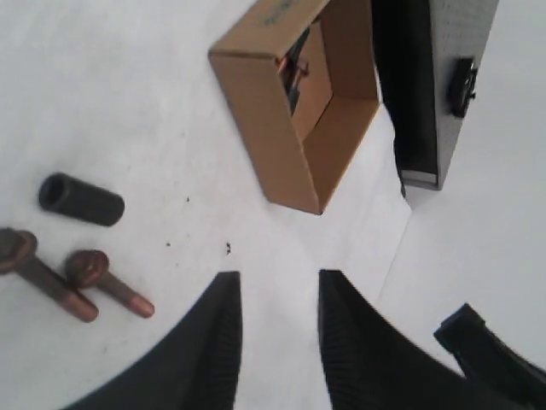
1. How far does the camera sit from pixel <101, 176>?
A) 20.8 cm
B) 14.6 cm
A
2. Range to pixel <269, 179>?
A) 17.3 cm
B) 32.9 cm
B
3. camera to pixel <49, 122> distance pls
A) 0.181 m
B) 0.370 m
A
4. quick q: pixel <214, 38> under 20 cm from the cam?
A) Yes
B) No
B
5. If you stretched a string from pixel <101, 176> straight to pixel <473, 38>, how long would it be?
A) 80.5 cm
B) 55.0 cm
A
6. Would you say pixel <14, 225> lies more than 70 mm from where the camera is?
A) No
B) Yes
B
